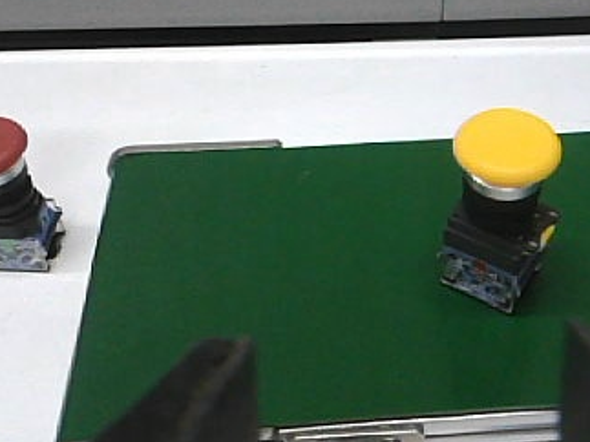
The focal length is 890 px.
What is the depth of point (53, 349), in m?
0.422
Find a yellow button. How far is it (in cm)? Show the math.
Pixel: (506, 147)
Opposite edges: (453, 147), (559, 147)
Apparent span = 559 - 453 = 106 px
True span ~ 3.7 cm
Depth = focal length * true span / apparent span = 890 * 3.7 / 106 = 31.1 cm
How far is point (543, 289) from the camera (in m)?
0.364
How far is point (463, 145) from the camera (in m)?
0.314
